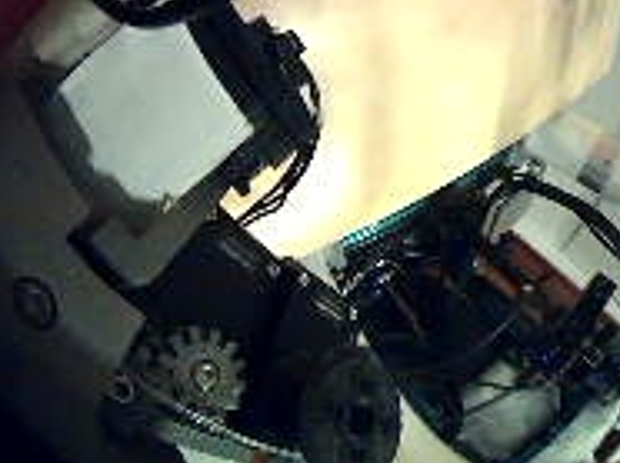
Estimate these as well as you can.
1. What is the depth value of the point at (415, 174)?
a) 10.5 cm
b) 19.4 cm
b
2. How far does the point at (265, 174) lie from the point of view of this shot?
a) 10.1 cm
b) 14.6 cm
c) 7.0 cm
b
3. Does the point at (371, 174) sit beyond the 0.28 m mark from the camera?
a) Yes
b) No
b
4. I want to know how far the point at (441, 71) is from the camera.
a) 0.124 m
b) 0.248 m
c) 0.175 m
a
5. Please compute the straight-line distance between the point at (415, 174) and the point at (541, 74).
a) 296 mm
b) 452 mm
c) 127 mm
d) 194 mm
d
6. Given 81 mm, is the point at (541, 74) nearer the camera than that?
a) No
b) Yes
a
